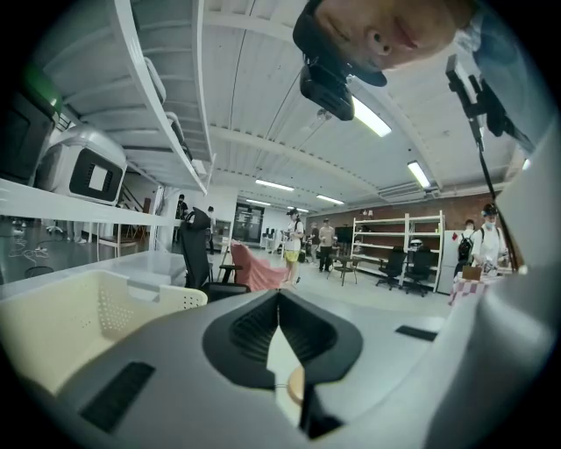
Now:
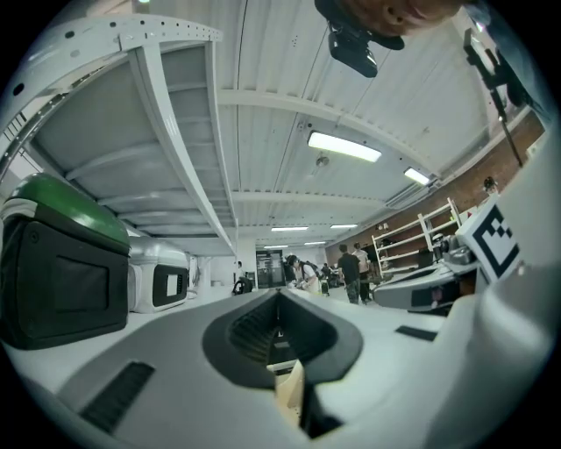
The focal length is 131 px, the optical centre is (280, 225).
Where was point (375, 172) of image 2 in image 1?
[380, 152]
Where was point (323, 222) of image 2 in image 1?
[310, 189]
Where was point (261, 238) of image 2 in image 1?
[245, 190]
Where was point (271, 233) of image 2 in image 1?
[255, 186]
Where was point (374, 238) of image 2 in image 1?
[356, 221]
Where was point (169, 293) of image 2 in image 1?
[92, 185]
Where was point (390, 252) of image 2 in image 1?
[366, 239]
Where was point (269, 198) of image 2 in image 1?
[259, 145]
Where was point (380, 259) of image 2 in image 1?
[355, 242]
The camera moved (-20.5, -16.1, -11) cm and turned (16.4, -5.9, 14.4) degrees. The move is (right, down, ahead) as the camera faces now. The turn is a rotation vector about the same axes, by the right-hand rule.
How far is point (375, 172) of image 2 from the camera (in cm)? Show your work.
In image 1: (380, 152)
Lens distortion: too large to triangulate
Depth by eye ≈ 240.6 cm
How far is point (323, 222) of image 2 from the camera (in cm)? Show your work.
In image 1: (310, 189)
Lens distortion: small
Corrected for the turn = (310, 189) rotated by (-16.4, 5.9, -14.4) degrees = (318, 219)
Shift in x = 318 − 323 = -5 px, too small to triangulate
Depth by eye ≈ 489.1 cm
